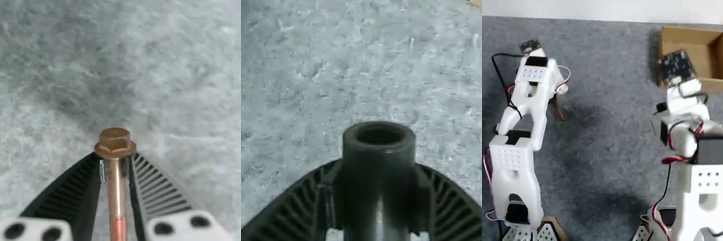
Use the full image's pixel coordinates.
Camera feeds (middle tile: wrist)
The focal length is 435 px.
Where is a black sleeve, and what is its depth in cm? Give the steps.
Location: (377, 197)
Edge pixels: (327, 196), (427, 196)
Apparent size = 427 - 327 = 100 px
True size ≈ 2.6 cm
Distance = focal length * true size / apparent size = 435 * 2.6 / 100 = 11.3 cm
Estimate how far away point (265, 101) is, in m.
0.282
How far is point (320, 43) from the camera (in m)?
0.299
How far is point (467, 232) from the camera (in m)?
0.098
